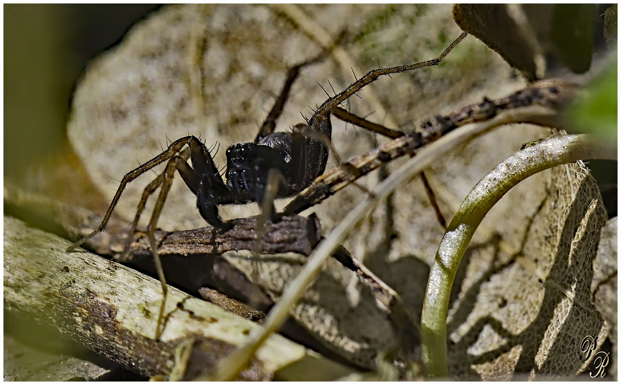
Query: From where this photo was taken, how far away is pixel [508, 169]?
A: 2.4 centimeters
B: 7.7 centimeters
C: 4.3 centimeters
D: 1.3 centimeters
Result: A
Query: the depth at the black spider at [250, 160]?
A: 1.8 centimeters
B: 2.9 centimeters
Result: B
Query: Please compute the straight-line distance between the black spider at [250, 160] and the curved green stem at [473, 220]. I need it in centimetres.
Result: 1.1 centimeters
